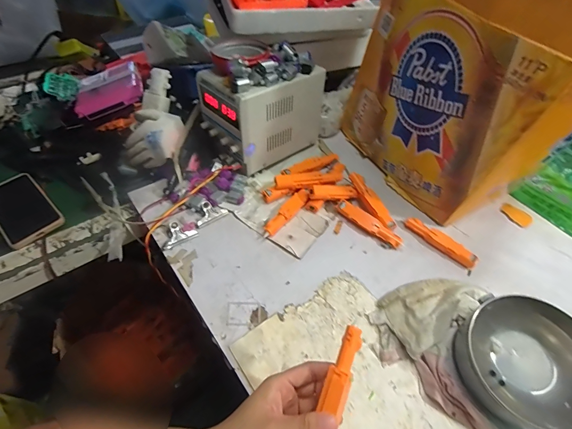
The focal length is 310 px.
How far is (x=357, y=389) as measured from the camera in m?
0.38

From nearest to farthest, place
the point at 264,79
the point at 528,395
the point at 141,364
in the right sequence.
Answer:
the point at 528,395 < the point at 264,79 < the point at 141,364

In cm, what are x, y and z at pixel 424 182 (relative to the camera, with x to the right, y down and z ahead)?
(23.5, -5.4, 52.9)

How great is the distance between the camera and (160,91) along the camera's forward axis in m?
0.56

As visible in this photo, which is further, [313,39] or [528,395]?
[313,39]

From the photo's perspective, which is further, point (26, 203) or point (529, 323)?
point (26, 203)

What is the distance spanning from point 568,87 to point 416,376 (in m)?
0.38

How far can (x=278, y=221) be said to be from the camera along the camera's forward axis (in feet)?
1.66

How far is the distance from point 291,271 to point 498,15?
405 mm

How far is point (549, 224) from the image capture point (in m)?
0.57

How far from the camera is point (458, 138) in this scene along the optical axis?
447mm

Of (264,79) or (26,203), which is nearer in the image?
(264,79)

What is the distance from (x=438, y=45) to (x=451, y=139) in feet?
0.42

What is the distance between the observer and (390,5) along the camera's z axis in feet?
1.56

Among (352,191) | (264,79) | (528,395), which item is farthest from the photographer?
(352,191)

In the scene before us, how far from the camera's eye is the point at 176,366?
80.8 centimetres

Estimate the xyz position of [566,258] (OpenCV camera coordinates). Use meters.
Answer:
(0.469, 0.073, 0.521)

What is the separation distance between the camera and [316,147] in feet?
2.11

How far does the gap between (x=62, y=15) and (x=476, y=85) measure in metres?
2.02

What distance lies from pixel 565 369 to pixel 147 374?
2.715ft

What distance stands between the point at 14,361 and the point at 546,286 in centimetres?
125.0

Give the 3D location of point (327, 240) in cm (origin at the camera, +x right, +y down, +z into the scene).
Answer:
(6.8, 4.2, 51.1)

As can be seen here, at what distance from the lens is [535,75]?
13.70 inches
